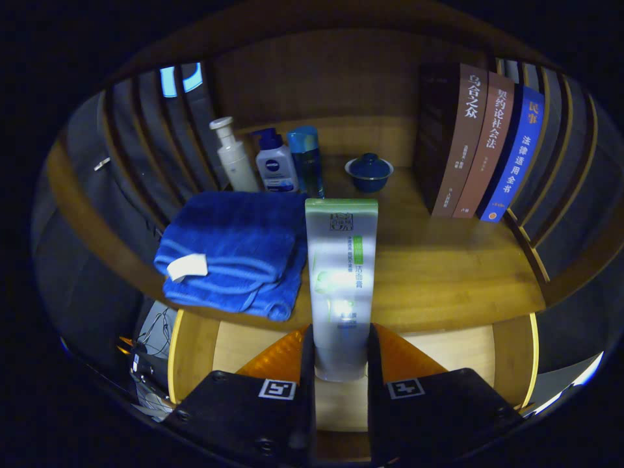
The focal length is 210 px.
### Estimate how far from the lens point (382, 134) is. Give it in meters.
It's roughly 0.345 m from the lens.

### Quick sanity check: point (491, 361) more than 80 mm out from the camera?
yes

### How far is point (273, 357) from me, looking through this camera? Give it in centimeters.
It's 9.1 cm away.

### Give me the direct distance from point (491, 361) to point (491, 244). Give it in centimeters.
About 23.1 cm.

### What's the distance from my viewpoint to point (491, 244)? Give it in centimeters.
Looks like 22.6 cm.

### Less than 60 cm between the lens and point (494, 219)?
yes

